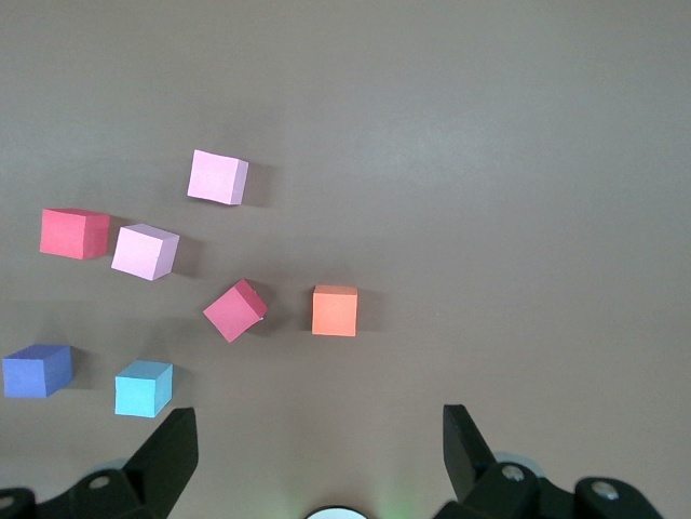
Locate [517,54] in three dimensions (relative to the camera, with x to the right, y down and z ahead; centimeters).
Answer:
(24.0, -29.2, 58.6)

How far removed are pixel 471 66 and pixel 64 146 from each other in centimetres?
60.3

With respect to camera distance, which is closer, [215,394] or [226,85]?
[226,85]

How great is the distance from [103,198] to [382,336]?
472 mm

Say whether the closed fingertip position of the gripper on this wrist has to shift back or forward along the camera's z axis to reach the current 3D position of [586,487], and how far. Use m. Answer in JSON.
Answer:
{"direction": "back", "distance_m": 0.066}

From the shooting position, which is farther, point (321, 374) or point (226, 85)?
point (321, 374)

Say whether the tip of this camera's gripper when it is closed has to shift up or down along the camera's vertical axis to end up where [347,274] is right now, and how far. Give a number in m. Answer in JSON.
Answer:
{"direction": "up", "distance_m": 0.040}

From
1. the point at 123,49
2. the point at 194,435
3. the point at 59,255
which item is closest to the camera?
the point at 194,435

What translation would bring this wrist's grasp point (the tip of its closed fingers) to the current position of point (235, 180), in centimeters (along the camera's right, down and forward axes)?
(-14.1, -17.0, 40.2)

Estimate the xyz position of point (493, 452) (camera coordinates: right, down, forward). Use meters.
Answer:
(0.238, 0.312, 0.678)

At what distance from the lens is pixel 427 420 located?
2.197ft

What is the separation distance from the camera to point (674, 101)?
0.593 metres

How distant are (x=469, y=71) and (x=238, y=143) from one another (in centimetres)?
34.7

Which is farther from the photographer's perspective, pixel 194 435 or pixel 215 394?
pixel 215 394

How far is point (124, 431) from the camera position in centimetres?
67.8

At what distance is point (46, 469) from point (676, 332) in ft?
3.412

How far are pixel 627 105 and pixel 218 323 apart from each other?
662 millimetres

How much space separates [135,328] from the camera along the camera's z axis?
651mm

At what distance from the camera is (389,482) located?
0.687 m

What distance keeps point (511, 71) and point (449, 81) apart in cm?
8.8

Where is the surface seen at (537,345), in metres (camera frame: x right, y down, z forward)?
(0.295, 0.132, 0.650)

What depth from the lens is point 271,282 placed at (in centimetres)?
63.8

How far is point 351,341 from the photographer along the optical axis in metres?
0.651

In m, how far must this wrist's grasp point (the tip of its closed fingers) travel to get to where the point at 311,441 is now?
0.566

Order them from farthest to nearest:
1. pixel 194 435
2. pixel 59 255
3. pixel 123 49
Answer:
1. pixel 59 255
2. pixel 123 49
3. pixel 194 435

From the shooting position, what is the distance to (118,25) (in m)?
0.584

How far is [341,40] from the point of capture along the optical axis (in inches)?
23.03
